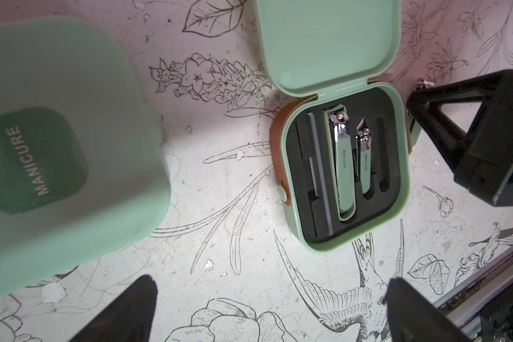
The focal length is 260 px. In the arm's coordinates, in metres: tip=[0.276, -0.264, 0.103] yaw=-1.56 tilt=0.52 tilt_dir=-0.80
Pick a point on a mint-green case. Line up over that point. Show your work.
Mint-green case: pixel (42, 185)
Where the gripper would land: (222, 208)
Gap right in the picture ≈ -0.087 m
Gap up in the picture ≈ 0.031 m
Picture right, in the arm's axes = (cos(yaw), sin(yaw)) = (cos(-1.56), sin(-1.56)) = (0.011, -1.000)
Picture up, in the arm's axes = (-sin(yaw), cos(yaw)) = (1.000, 0.011)
Move = gap right × picture right + gap up × picture up = -0.087 × (0.011, -1.000) + 0.031 × (1.000, 0.011) = (0.030, 0.087) m
Target = tip + move = (0.276, -0.264) + (0.030, 0.087) = (0.306, -0.177) m
Distance to move = √(0.030² + 0.087²) = 0.092 m
Lined up before moving (within 0.02 m)? 0.092 ≥ 0.02, so no
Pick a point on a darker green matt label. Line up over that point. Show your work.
Darker green matt label: pixel (19, 150)
Where the gripper would land: (222, 208)
Gap right in the picture ≈ -0.093 m
Gap up in the picture ≈ 0.047 m
Picture right, in the arm's axes = (cos(yaw), sin(yaw)) = (cos(-1.56), sin(-1.56)) = (0.011, -1.000)
Picture up, in the arm's axes = (-sin(yaw), cos(yaw)) = (1.000, 0.011)
Move = gap right × picture right + gap up × picture up = -0.093 × (0.011, -1.000) + 0.047 × (1.000, 0.011) = (0.046, 0.094) m
Target = tip + move = (0.276, -0.264) + (0.046, 0.094) = (0.322, -0.170) m
Distance to move = √(0.046² + 0.094²) = 0.105 m
Lined up before moving (within 0.02 m)? 0.105 ≥ 0.02, so no
